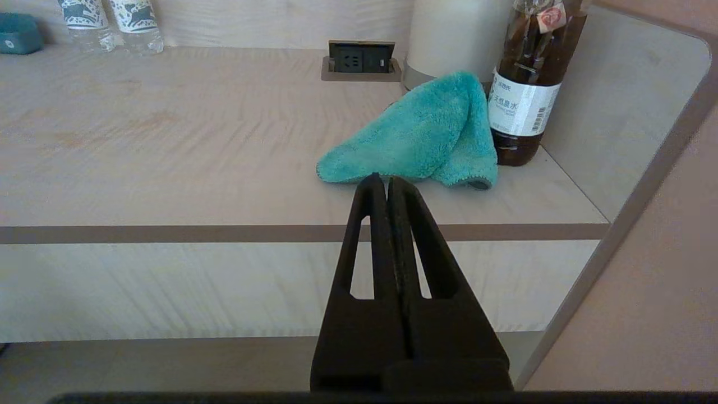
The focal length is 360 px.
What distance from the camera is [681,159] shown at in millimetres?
264

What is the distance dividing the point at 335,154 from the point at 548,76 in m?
0.198

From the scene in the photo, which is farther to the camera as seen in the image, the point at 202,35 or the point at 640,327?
the point at 202,35

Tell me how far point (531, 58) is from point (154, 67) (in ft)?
1.826

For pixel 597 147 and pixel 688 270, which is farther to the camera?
pixel 597 147

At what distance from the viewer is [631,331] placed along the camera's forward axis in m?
0.311

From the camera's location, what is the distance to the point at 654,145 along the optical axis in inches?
10.68

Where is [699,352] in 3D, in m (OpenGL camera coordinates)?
(0.242, -0.106, -0.257)

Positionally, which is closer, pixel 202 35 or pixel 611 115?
pixel 611 115

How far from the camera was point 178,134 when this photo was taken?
1.378 ft

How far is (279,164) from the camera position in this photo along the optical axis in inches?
15.07

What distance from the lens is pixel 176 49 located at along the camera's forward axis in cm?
66.1

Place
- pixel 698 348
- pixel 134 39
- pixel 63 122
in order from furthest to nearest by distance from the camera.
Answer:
pixel 134 39, pixel 63 122, pixel 698 348

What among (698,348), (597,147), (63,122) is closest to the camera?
(698,348)

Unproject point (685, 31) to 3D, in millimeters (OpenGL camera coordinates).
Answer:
(228, 121, -253)

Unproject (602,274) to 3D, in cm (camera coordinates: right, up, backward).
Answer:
(22.5, -6.6, -33.4)

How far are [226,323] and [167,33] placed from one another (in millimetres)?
575

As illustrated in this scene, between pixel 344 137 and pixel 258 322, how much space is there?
225 mm

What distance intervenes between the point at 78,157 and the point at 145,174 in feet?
0.272

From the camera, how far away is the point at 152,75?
54.7cm

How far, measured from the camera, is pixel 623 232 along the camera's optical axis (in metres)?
0.311

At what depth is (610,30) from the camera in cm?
30.5

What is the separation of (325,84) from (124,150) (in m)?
0.292
